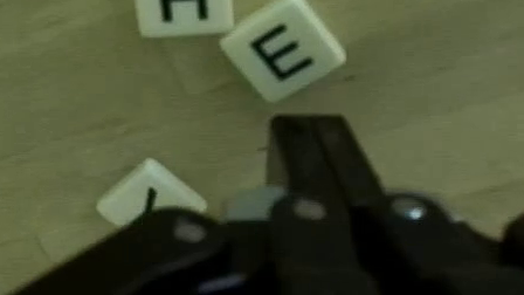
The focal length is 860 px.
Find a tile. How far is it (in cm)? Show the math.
Pixel: (280, 47)
Edges: (248, 79), (320, 21)
Apparent size = sqrt((320 - 248)**2 + (79 - 21)**2) = 92 px
Real size ~ 1.9 cm
Depth = focal length * real size / apparent size = 860 * 1.9 / 92 = 17.8 cm
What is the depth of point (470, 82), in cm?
17.6
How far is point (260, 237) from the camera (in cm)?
12.9
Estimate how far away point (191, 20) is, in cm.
16.9
